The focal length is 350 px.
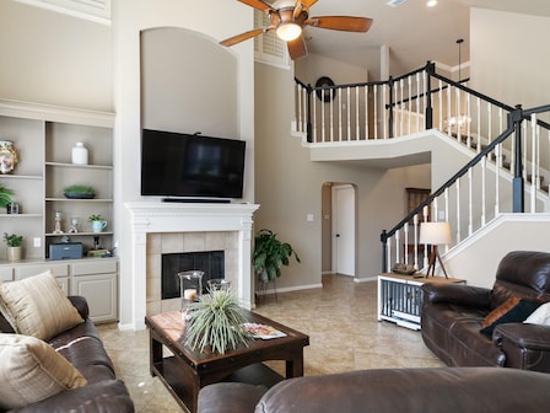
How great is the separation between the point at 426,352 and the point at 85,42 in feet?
16.6

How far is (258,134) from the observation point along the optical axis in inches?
225

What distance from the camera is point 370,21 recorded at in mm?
3005

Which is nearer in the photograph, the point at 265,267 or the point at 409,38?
the point at 265,267

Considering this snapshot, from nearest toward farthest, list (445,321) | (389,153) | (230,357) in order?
(230,357)
(445,321)
(389,153)

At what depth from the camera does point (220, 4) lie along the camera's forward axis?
15.3 feet

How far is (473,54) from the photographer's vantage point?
6.11 m

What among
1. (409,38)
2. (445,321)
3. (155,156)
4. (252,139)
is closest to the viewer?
(445,321)

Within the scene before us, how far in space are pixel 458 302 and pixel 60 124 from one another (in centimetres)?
464

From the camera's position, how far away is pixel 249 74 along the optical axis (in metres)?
4.88

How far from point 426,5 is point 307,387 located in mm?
6991

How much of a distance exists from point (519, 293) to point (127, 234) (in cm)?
379

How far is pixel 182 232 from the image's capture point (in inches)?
169

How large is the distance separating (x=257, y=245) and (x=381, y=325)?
1992 mm

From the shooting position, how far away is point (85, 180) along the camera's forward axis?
4221 millimetres

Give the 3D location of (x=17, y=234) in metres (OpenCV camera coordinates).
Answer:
(-2.93, 0.31, 3.83)

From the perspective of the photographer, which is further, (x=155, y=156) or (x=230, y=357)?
(x=155, y=156)

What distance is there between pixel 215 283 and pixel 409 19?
618 cm

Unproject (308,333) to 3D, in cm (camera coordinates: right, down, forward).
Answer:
(36, 138, 384)

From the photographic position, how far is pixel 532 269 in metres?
2.94

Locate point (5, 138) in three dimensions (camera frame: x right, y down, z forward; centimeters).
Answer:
(-304, -76, 381)

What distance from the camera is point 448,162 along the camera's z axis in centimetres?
524

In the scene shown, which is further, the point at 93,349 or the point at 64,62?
the point at 64,62
